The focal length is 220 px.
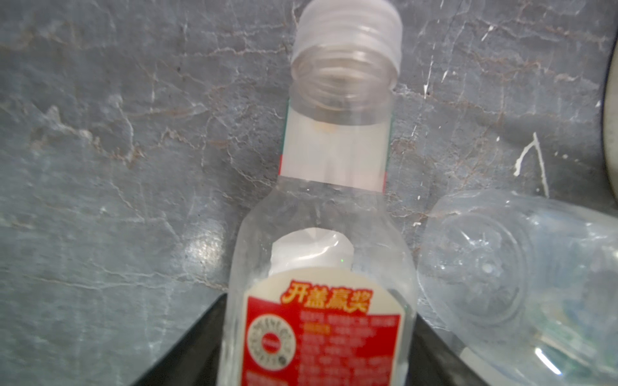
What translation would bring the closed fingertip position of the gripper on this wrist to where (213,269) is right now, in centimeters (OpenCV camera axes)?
(-4.8, -1.0, 1.7)

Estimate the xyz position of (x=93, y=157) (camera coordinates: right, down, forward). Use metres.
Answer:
(-0.096, -0.011, 0.096)

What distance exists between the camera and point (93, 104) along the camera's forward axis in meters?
0.093

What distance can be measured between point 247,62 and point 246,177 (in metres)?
0.050

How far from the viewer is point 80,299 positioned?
0.104 meters

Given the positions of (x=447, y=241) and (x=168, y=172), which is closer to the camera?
(x=168, y=172)

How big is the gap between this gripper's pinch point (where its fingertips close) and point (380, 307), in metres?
0.046

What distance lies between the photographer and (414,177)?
0.393 feet

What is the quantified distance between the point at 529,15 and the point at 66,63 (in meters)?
0.224

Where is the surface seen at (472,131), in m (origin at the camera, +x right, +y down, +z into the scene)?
(0.092, -0.027, 0.121)

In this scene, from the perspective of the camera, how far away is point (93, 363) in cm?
10.9

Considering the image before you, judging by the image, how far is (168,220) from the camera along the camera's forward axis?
10.4 centimetres

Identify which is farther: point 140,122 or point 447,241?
point 447,241

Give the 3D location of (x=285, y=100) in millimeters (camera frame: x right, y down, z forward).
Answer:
(-11, -37, 104)

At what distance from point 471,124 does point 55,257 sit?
21.7 centimetres

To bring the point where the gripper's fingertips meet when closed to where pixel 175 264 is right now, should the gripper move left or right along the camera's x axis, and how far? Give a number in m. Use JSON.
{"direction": "left", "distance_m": 0.065}

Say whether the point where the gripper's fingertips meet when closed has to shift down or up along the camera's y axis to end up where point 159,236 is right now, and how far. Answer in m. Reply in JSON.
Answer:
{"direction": "up", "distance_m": 0.027}

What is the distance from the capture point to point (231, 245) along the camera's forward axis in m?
0.111

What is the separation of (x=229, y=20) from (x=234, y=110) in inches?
1.42

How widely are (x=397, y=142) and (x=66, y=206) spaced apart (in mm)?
160

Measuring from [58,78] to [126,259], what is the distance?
7.8cm

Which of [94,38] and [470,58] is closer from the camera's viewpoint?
[94,38]

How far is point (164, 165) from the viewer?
10.0 centimetres

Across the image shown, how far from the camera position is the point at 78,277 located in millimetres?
102

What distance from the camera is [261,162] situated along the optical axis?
0.107m
